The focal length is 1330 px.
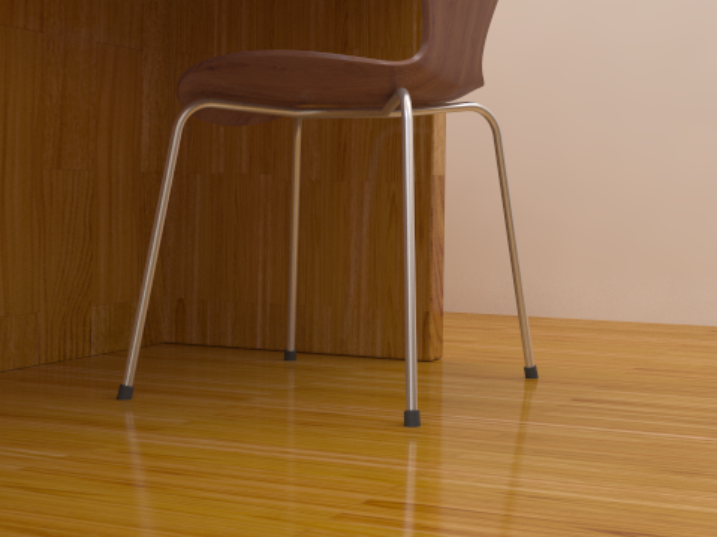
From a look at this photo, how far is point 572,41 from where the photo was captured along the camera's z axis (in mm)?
2576

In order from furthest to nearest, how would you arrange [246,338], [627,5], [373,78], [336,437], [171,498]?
1. [627,5]
2. [246,338]
3. [373,78]
4. [336,437]
5. [171,498]

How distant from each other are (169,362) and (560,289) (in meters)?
1.00

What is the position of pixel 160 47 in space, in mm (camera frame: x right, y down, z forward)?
(-308, -345, 2053)

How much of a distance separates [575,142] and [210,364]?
1.04 meters

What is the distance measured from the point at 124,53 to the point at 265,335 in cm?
47

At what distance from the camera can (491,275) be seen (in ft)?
8.76

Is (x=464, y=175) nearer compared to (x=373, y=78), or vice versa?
(x=373, y=78)

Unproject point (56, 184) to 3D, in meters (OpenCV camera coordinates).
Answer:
(-0.42, -0.12, 1.84)

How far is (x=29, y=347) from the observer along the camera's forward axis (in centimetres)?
180

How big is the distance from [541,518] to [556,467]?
0.62 feet

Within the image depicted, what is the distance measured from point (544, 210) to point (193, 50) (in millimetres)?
872

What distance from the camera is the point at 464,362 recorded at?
1908mm

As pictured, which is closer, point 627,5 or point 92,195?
point 92,195

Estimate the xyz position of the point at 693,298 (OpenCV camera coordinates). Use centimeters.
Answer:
(63, 6, 250)

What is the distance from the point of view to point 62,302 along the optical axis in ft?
6.10

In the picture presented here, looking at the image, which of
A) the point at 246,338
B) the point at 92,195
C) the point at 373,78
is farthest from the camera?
the point at 246,338

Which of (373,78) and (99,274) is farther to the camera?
(99,274)

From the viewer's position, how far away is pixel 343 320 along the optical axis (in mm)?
1963

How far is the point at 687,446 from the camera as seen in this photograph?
1296mm

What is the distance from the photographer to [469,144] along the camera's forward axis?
8.79 feet

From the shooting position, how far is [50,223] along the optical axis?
6.00ft

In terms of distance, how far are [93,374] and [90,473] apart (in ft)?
1.99
